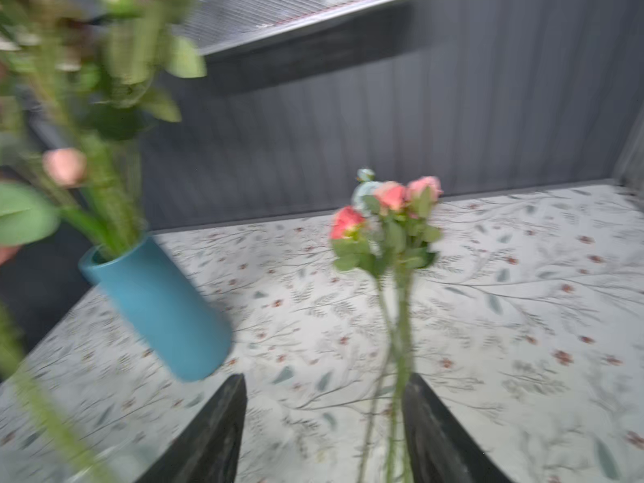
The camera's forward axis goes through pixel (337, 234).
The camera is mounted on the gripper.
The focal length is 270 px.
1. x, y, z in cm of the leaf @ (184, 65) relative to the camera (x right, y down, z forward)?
[-14.3, -15.9, 27.7]
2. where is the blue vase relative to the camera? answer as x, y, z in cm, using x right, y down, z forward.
[-20.2, 7.0, 32.3]
